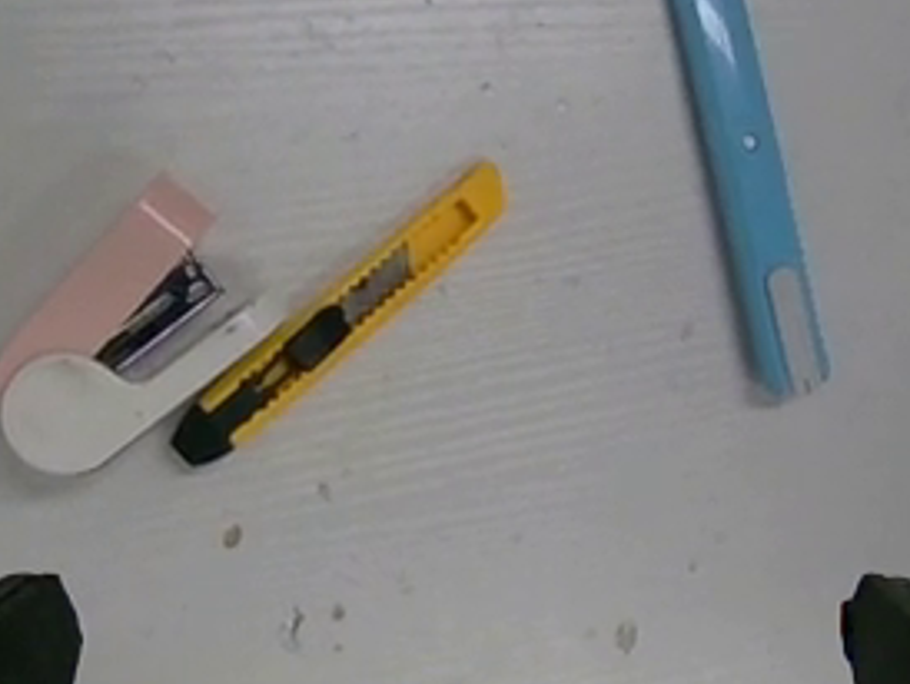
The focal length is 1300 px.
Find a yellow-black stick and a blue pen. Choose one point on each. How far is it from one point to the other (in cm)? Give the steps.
Yellow-black stick: at (343, 310), depth ≈ 30.8 cm
Blue pen: at (745, 121), depth ≈ 33.4 cm
Offset in the image plane ≈ 11.3 cm
Depth offset = 33.4 − 30.8 = 2.6 cm
Distance = √(offset in the image plane² + depth offset²) = √(11.3² + 2.6²) = 11.6 cm
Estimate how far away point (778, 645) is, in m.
0.365
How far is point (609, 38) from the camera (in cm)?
32.9
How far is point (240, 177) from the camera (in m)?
0.303
